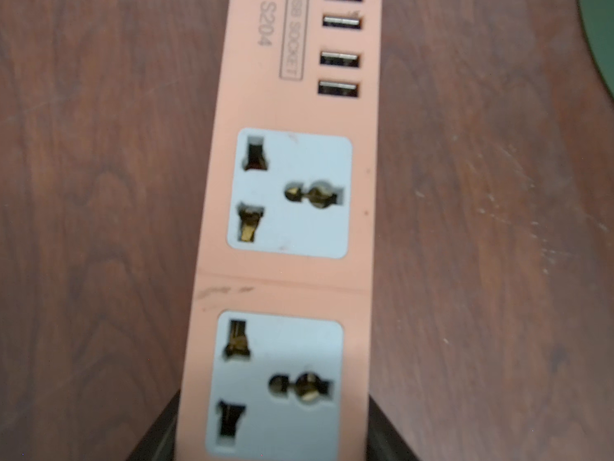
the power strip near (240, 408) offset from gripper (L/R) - Left: 0.8 cm.
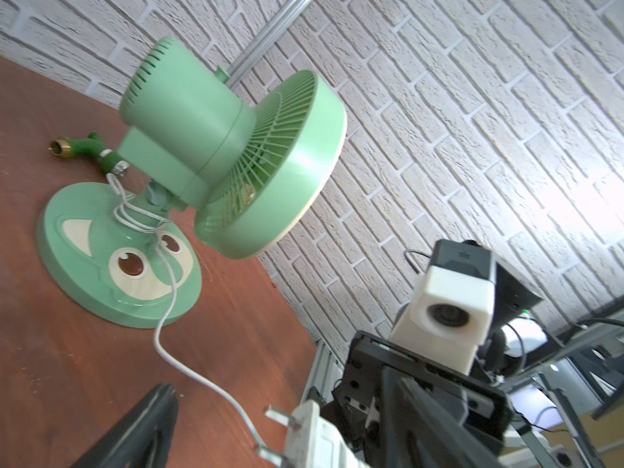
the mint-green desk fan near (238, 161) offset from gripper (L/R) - Left: 5.0 cm.
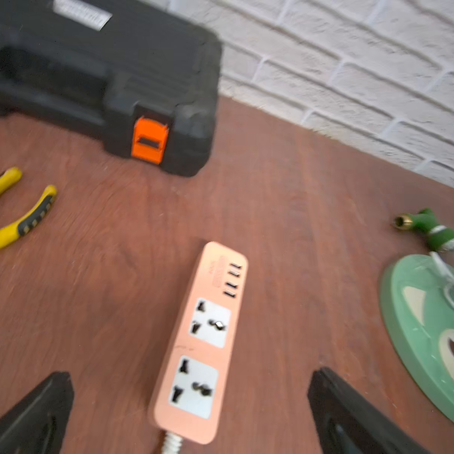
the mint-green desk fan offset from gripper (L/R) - Right: 32.0 cm.
